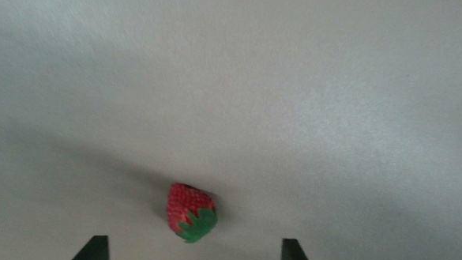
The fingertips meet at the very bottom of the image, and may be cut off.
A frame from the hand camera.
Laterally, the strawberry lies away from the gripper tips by 5 mm to the left.
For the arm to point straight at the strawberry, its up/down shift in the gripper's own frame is 18 mm up.
